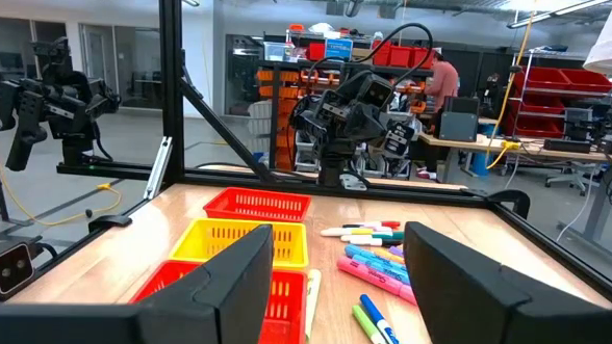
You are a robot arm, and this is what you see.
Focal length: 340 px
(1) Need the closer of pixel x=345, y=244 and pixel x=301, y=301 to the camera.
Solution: Pixel x=301, y=301.
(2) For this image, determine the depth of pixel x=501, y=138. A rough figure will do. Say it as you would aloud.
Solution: Two hundred forty-five centimetres.
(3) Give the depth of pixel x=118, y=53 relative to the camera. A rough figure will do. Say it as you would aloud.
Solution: Five hundred centimetres.
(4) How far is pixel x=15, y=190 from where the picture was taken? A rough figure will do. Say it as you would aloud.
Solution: Two hundred seventy-one centimetres.
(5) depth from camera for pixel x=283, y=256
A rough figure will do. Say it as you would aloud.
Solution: Forty-seven centimetres.
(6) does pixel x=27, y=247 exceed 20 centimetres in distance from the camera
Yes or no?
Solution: Yes.
